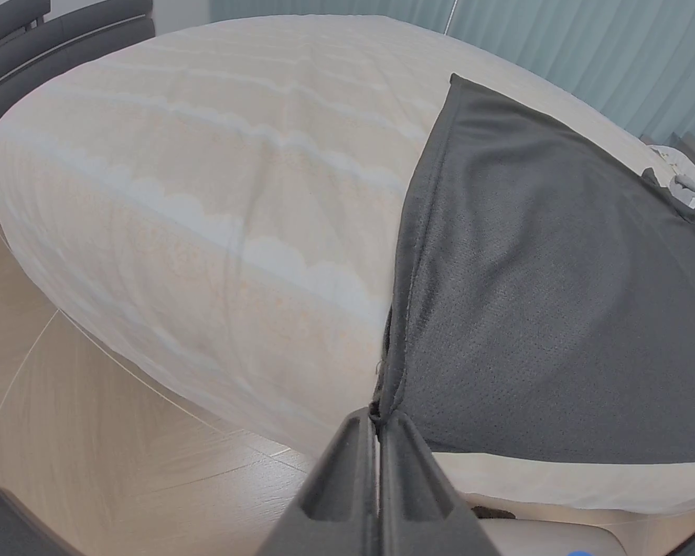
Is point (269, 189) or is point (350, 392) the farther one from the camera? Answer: point (269, 189)
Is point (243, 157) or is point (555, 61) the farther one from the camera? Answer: point (555, 61)
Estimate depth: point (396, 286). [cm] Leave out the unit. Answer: 11.0
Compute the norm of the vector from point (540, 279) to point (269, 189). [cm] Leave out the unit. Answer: 14.6
